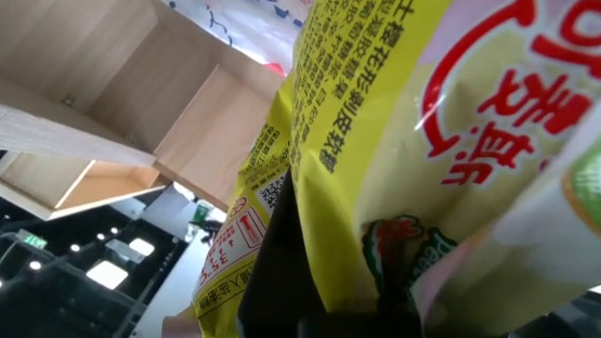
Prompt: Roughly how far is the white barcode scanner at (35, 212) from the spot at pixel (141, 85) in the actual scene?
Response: I can't answer that: there isn't a white barcode scanner in the photo.

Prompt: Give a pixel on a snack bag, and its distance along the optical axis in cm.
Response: (438, 142), 5 cm

